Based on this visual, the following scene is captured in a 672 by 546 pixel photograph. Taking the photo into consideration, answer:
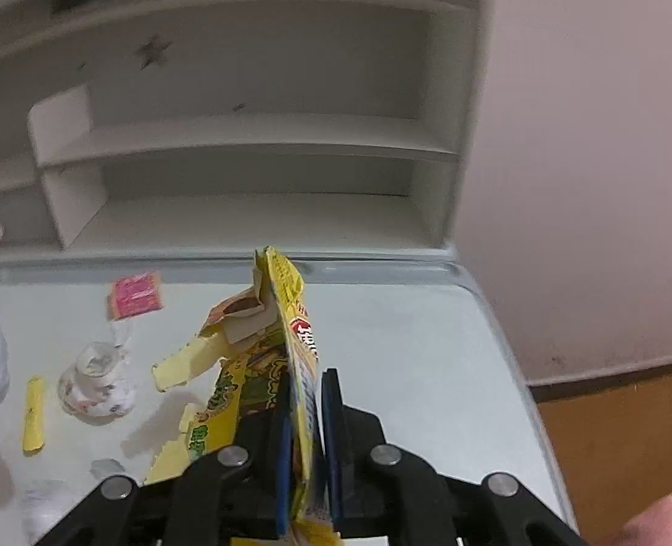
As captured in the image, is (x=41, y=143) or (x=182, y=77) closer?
(x=41, y=143)

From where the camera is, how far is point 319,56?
429 millimetres

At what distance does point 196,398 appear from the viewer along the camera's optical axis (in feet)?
0.827

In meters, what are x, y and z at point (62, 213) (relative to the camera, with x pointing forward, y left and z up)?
(0.385, 0.349, 0.083)

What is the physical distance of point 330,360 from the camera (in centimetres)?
29.4

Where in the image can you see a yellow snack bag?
(294,358)

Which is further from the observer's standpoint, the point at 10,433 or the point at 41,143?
the point at 41,143

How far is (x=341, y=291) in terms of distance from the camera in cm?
36.6

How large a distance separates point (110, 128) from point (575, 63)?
722 millimetres

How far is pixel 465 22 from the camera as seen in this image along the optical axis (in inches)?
12.29

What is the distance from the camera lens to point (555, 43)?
442 millimetres

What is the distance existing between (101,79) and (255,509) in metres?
0.559

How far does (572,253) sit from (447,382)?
609 mm

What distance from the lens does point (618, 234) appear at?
67.2cm

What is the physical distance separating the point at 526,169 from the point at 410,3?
1.181 ft

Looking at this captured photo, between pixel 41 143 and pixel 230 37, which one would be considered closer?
pixel 41 143

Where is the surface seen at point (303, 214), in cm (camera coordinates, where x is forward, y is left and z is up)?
(48.3, 4.1, 7.6)

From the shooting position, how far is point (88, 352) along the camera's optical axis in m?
0.246
